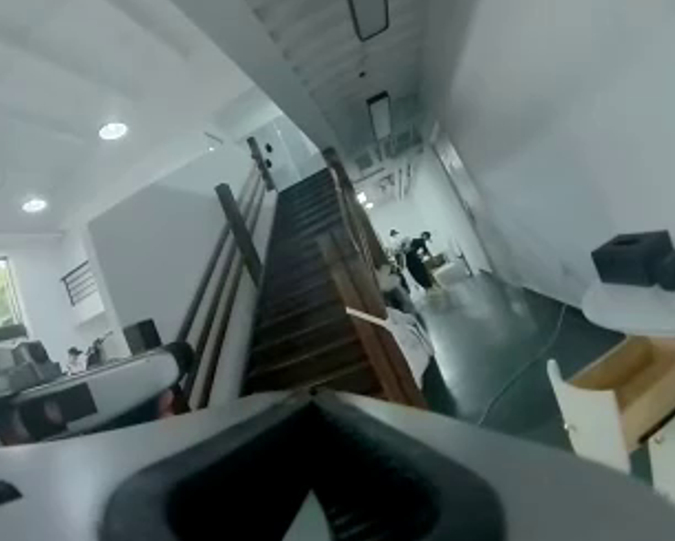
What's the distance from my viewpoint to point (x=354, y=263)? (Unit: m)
From the viewpoint of this photo, point (x=354, y=263) is 1.54 m away.

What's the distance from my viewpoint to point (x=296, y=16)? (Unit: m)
From the viewpoint of this photo, point (x=296, y=16) is 1.66 m away.

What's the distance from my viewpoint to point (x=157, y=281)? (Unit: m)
From the viewpoint of this photo, point (x=157, y=281) is 2.28 m away.

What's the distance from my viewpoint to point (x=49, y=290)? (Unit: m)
From the viewpoint of this photo, point (x=49, y=290) is 6.29 m away.

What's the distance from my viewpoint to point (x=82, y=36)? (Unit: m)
From the viewpoint of this photo, point (x=82, y=36) is 3.25 m away.

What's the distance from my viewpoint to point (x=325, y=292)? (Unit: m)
From the viewpoint of this photo, point (x=325, y=292) is 3.14 m away.

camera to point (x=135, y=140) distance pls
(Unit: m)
The camera sees point (x=135, y=140) at a depth of 5.83 m.

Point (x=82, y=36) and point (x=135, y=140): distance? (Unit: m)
The distance separating point (x=82, y=36) and point (x=135, y=140) is roughly 2.72 m.

